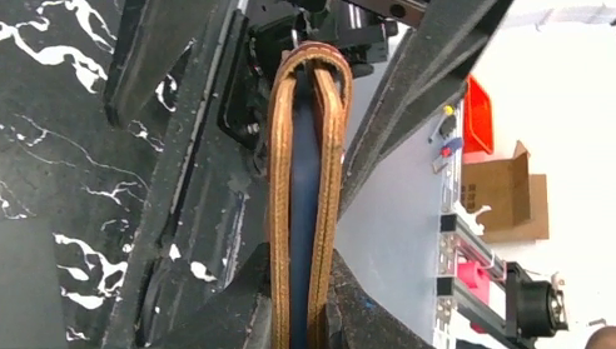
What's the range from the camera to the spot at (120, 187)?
About 15.6 inches.
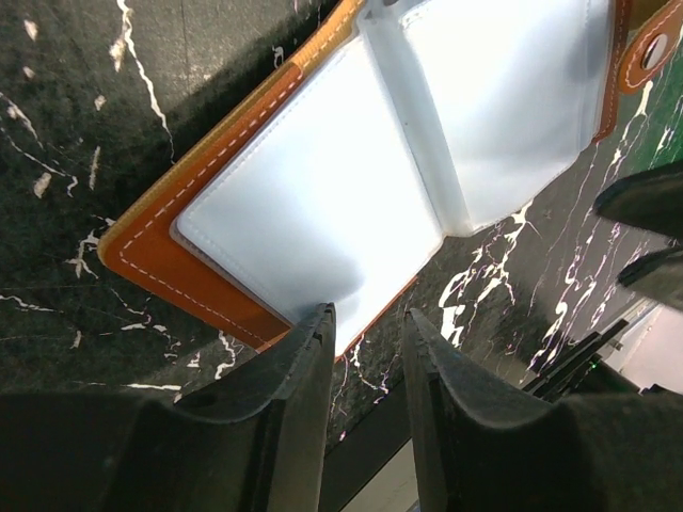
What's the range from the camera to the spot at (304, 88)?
About 4.0 inches.
